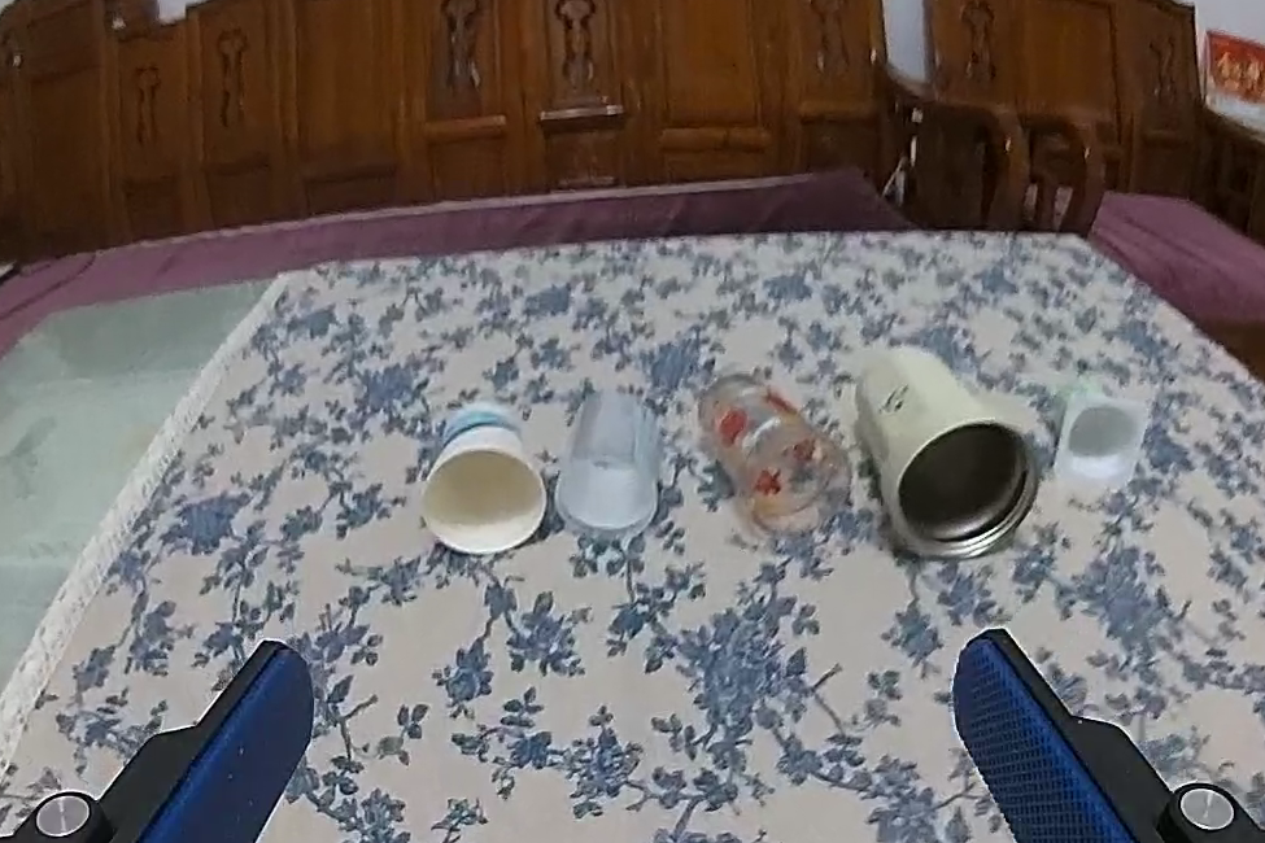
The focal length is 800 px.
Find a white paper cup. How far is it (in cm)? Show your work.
Location: (485, 492)
Opposite edges: (421, 513), (533, 458)
Apparent span = √((533 - 421)² + (513 - 458)²) = 125 px
Physical span ≈ 7.3 cm
Depth = focal length · physical span / apparent span = 800 · 7.3 / 125 = 46.7 cm
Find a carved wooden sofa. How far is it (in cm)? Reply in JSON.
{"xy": [509, 83], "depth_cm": 140.6}
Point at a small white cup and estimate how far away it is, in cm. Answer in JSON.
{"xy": [1099, 436], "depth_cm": 47.6}
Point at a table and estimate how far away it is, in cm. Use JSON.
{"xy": [664, 835], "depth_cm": 30.3}
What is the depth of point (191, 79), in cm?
136.2
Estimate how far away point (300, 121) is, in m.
1.409
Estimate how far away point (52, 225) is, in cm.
143.1
